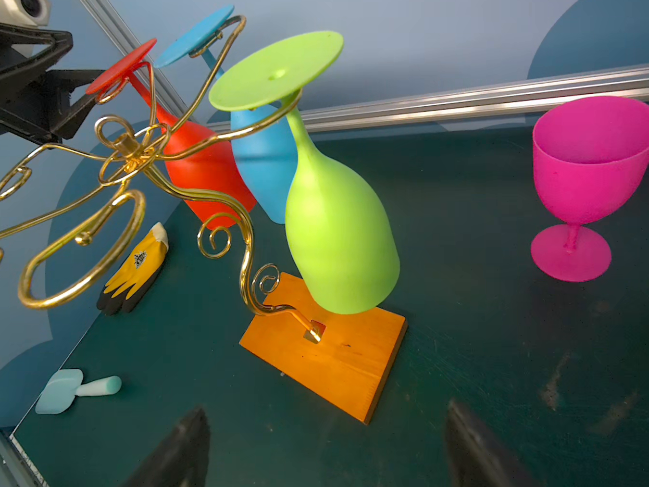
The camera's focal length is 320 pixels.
Which direction, right or left, do you sweep the pink goblet to get it closer to the gripper, as the camera sees it?
Answer: Left.
If I widen the canvas only on the side where the pink goblet lies relative to the gripper, do I extend the left or right edge?
Answer: Right.
